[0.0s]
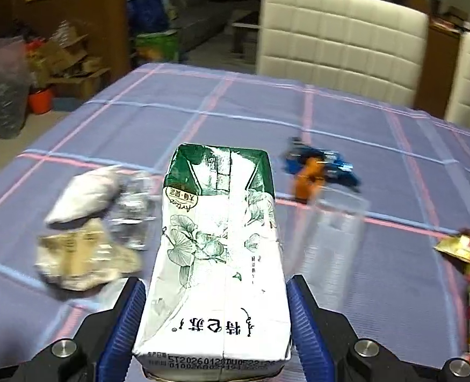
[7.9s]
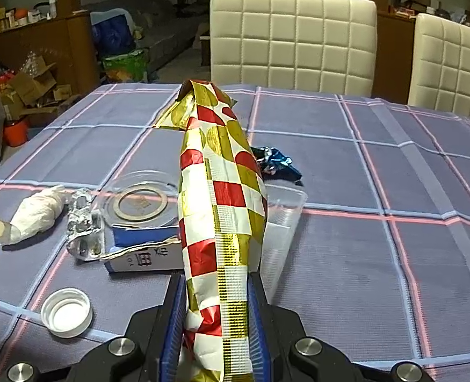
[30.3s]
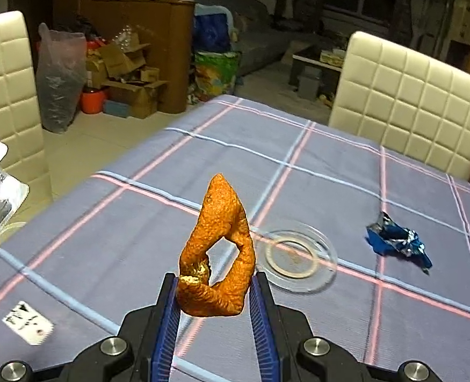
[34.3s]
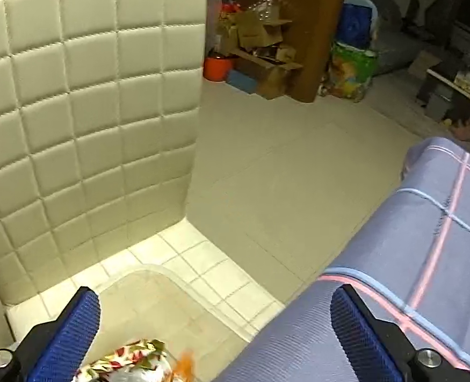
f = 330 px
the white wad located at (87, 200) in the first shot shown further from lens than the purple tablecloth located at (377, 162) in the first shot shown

No.

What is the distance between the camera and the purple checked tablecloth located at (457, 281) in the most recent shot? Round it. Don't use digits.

Twenty-four centimetres.

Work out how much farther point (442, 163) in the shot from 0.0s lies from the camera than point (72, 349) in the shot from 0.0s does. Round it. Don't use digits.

Thirty-seven centimetres.

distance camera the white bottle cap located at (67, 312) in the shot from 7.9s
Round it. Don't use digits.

Twenty-two centimetres.

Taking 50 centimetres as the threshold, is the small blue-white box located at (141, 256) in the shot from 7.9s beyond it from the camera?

No.

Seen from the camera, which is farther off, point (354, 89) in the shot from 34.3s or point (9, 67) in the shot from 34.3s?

Point (354, 89) in the shot from 34.3s.

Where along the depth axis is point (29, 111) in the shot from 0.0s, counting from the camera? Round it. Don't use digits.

Two hundred fourteen centimetres.

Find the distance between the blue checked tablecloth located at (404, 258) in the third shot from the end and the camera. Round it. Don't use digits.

Twenty-seven centimetres.

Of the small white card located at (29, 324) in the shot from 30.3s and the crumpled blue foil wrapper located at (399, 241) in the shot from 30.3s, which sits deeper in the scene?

The crumpled blue foil wrapper.

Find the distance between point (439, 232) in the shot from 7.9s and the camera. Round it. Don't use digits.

Thirty centimetres.

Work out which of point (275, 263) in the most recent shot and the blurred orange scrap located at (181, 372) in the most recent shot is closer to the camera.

The blurred orange scrap located at (181, 372) in the most recent shot.

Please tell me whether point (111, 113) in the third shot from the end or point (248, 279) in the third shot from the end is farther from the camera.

Point (111, 113) in the third shot from the end.

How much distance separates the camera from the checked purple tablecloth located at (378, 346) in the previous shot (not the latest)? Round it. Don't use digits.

Twenty-five centimetres.

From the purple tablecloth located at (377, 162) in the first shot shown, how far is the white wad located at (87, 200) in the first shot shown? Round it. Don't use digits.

Thirty-five centimetres.

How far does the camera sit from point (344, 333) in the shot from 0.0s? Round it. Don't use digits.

Eight centimetres.

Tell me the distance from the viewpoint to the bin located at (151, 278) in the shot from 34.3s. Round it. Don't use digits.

Thirty-seven centimetres.

